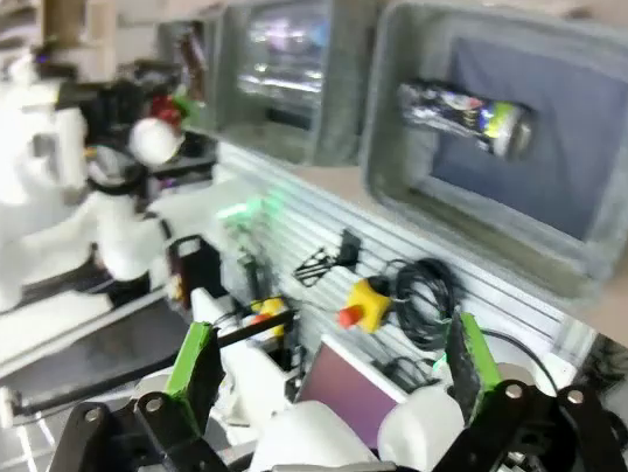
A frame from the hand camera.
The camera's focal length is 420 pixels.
Quick one: depth of the surface at (x=383, y=42), in cm? Answer: 39.2cm
The surface at (x=585, y=18) is how far from the camera, in cm? Answer: 29.5cm
Determine the distance from the surface at (x=383, y=42) to the surface at (x=618, y=73). Answer in cm. Answer: 23.0cm
How much distance lies between the surface at (x=570, y=252) and the surface at (x=130, y=110), point to point, in cm? Answer: 50.0cm
